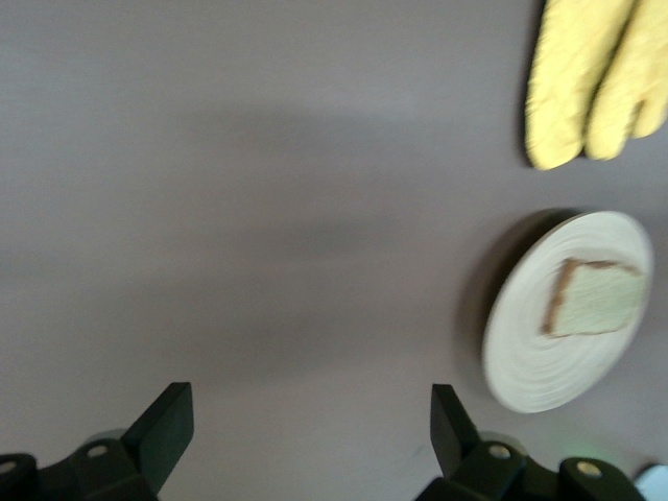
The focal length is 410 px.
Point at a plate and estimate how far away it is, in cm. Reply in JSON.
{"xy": [537, 371], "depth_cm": 59.5}
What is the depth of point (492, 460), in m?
0.100
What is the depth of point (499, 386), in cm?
55.2
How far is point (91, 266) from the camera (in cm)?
33.4
